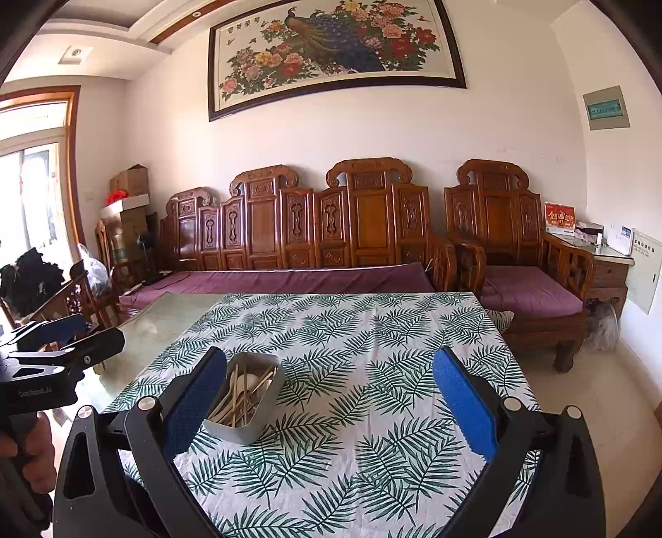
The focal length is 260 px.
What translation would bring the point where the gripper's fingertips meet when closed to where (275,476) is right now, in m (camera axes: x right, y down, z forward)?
(-0.086, 0.274, 0.178)

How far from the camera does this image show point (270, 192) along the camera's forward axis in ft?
5.183

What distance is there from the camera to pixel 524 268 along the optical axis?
1.201 metres

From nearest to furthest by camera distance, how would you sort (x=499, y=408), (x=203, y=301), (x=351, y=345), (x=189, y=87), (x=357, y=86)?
(x=499, y=408)
(x=351, y=345)
(x=203, y=301)
(x=357, y=86)
(x=189, y=87)

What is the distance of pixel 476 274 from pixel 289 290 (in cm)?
86.7

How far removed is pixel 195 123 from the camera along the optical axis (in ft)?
5.042

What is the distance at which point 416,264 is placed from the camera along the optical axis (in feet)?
4.635

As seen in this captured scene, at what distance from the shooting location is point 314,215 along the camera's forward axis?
5.061ft

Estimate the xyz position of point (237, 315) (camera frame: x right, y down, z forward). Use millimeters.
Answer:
(-315, 124, 831)

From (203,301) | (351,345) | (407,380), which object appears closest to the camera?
(407,380)

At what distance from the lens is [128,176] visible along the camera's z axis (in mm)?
1553

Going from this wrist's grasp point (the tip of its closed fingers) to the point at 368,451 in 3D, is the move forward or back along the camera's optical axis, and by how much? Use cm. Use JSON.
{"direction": "forward", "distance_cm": 21.5}

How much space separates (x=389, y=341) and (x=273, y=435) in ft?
1.211

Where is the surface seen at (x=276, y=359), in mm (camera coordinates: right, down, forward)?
(-116, 175, 529)

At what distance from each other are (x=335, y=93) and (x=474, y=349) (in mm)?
1592

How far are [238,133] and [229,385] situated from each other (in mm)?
1695

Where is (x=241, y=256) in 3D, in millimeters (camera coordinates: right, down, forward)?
(-612, -161, 1696)

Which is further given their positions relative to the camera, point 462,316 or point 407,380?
point 462,316

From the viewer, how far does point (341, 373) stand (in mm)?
535

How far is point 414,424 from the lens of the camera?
1.251ft

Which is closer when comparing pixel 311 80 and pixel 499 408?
pixel 499 408

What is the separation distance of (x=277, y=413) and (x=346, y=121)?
156.3 centimetres

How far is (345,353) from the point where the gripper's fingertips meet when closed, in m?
0.496

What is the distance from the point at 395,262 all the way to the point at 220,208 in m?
1.279

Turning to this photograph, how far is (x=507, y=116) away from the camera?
1.089 meters

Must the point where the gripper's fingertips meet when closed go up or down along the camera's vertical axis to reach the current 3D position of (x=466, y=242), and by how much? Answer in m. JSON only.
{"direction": "up", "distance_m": 0.197}

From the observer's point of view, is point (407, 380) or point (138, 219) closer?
point (407, 380)
